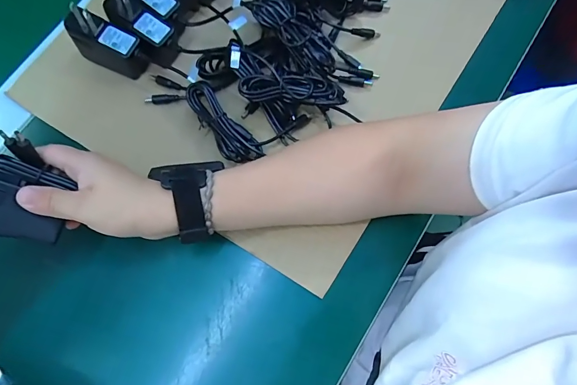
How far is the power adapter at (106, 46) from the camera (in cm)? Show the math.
Opposite edges: (63, 21), (147, 67)
Actual span: about 9.6 cm
Span in pixels = sqrt((147 - 63)^2 + (67 - 21)^2) = 96 px
Focal length: about 370 px
Distance from the camera = focal length * actual span / span in pixels = 370 * 9.6 / 96 = 37.0 cm
